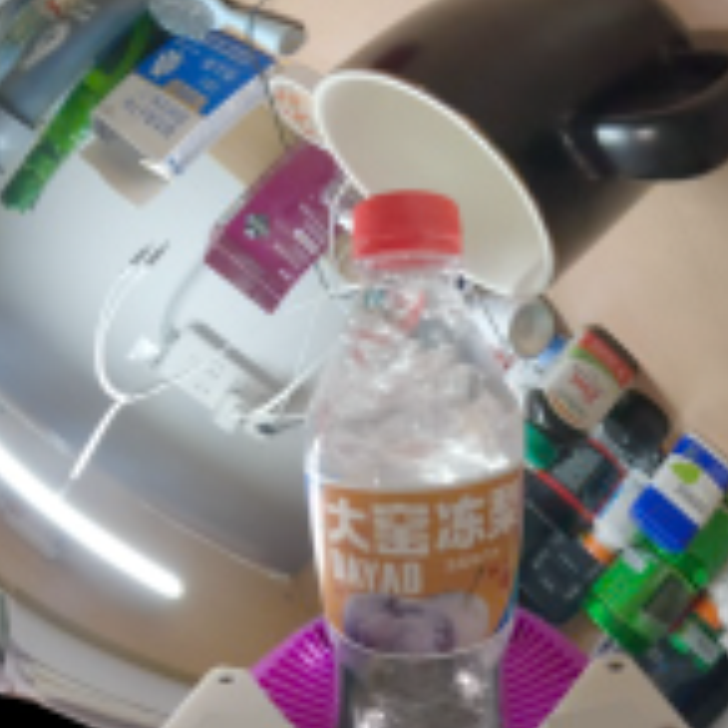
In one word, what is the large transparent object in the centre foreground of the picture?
Bottle

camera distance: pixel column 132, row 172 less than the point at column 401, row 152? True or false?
false

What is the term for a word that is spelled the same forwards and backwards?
Such a word is called a palindrome.

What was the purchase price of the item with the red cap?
The photo cannot show what the item cost.

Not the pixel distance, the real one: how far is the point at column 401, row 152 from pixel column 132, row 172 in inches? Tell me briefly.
Best guess: 11.5 inches.

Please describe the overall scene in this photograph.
The view is tilted and somewhat blurry, with a clear item bearing an orange label held close to the camera. Behind it are a grey surface with a white power strip and cables, a purple packet, and a blue and white box. Various colourful packages and containers are gathered on the right, below a large black object.

